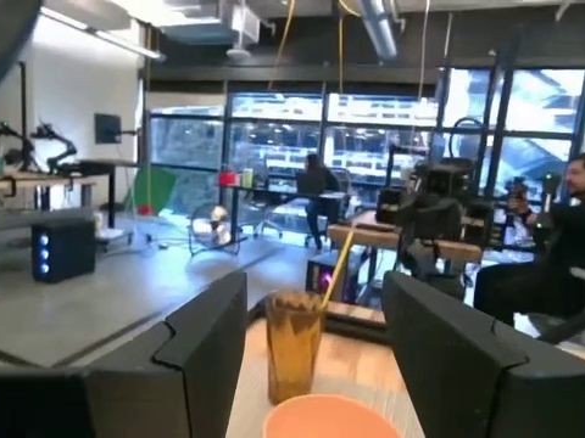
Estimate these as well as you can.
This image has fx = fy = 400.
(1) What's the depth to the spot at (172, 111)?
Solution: ~17.5 feet
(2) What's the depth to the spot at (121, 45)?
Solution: ~14.9 feet
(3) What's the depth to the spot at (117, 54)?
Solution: ~15.4 feet
